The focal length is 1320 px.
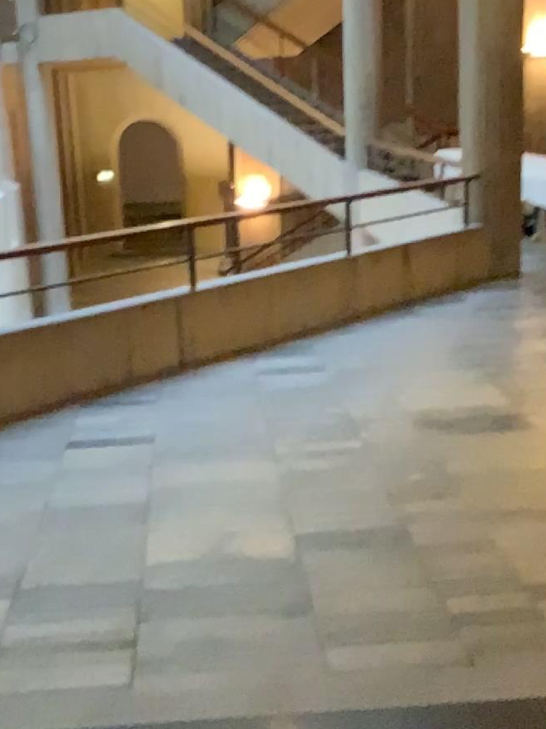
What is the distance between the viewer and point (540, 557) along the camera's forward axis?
4795 mm

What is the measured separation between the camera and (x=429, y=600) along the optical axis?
4.46m

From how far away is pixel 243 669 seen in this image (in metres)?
4.01

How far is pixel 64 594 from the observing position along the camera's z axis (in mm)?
4643
